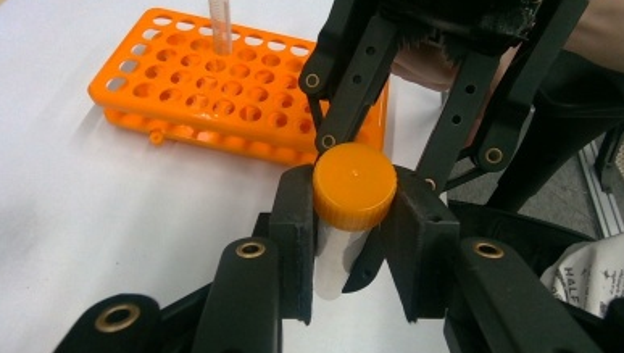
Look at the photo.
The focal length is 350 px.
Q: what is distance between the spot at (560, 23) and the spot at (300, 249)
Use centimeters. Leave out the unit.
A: 10.2
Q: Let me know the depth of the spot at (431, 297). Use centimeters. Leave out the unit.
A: 7.9
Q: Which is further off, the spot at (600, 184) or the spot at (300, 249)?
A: spot at (600, 184)
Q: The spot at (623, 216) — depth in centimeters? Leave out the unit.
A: 114.4
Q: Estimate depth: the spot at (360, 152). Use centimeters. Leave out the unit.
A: 9.6
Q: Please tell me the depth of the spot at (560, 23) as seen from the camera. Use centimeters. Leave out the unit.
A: 10.2
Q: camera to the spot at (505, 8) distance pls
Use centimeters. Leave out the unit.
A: 10.2
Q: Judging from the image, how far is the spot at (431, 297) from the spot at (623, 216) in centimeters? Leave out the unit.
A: 146.9
